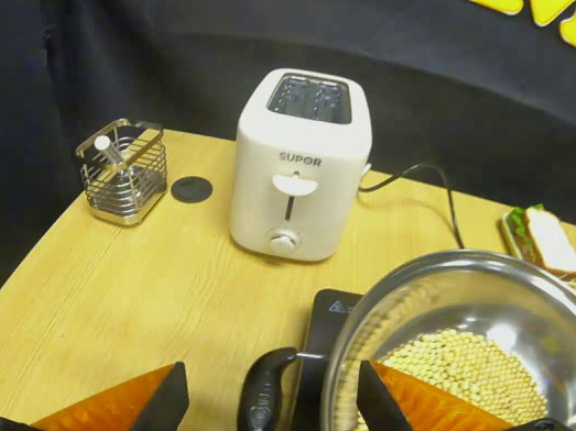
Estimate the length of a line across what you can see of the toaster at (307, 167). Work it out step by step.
True size ≈ 10.7 cm
Edge pixels: (235, 155), (361, 176)
Size in the image = √((361 - 235)² + (176 - 155)²) = 128 px
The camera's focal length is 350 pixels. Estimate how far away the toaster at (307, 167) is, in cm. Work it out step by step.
Distance = focal length × true size / size in the image = 350 × 10.7 / 128 = 29.3 cm
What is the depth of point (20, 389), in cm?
19.4
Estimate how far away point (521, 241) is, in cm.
43.5
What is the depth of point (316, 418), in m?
0.20
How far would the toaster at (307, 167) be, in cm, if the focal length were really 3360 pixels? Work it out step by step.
Distance = focal length × true size / size in the image = 3360 × 10.7 / 128 = 280.9 cm
